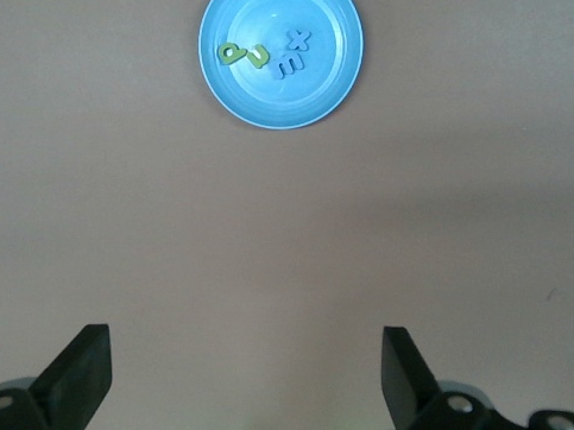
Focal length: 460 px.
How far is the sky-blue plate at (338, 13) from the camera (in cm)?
56.1
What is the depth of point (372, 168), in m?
0.604
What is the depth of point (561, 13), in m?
0.556
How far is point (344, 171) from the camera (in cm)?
60.7
